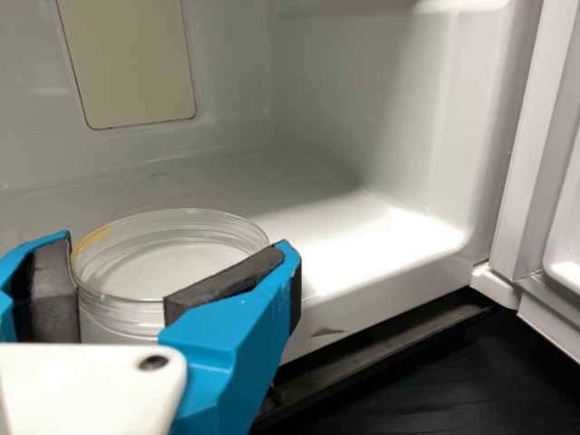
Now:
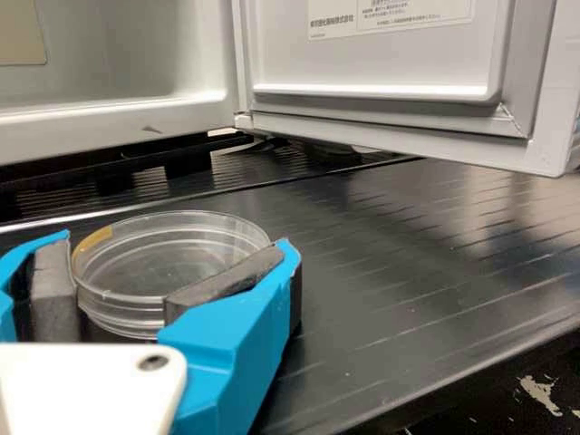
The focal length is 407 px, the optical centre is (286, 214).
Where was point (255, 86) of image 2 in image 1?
[553, 266]
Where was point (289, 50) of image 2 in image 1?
out of view
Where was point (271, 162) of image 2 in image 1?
[543, 386]
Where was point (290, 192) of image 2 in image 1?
out of view
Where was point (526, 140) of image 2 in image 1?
out of view
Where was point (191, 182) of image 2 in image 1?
out of view
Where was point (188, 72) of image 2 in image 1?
[396, 173]
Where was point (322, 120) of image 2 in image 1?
out of view
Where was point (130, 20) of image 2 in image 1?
[310, 63]
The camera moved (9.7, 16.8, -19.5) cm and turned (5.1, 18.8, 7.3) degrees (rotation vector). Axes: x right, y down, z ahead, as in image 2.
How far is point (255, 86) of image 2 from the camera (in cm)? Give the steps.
In image 1: (553, 266)
Lens distortion: small
Corrected for the turn = (553, 266) rotated by (-5.1, -18.8, -7.3) degrees = (399, 271)
Disparity in y = 271 - 86 = 185 px
Pixels from centre = 271 - 214 = 57 px
Depth = (focal length × move down - pixels from centre × move ahead) / disparity = (407 × 16.8 - 57 × (-19.5)) / 185 = (6837.6 - (-1111.5)) / 185 = 7949.1 / 185 = 43.0 cm
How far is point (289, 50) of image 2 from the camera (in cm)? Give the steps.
In image 1: out of view, so can't triangulate
Depth by eye ≈ 37.9 cm
